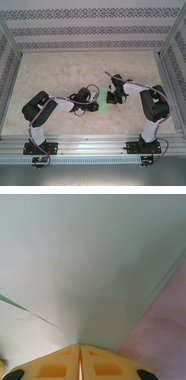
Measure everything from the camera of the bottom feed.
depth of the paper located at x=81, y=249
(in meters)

0.068 m, roughly.

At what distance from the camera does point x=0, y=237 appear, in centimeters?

Roughly 7.9 cm from the viewpoint.

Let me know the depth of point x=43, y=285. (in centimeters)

Roughly 8.2 cm from the viewpoint.

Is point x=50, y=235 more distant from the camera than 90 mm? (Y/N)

N

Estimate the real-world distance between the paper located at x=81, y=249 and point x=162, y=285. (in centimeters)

Approximately 3.4 cm.

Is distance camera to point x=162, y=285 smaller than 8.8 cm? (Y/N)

Y

